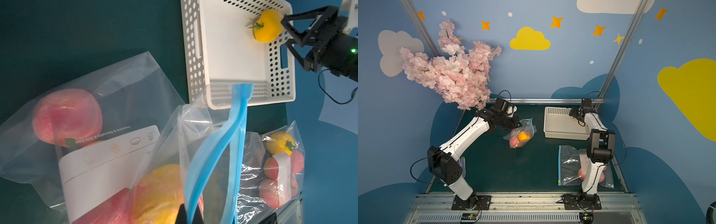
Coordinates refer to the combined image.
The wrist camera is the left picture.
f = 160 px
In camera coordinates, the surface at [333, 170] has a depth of 49.9 cm.
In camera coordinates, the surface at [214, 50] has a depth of 37.8 cm.
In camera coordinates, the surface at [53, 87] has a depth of 23.4 cm.
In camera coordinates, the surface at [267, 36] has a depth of 42.3 cm.
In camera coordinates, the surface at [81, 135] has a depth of 20.6 cm.
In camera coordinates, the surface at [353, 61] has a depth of 24.7 cm.
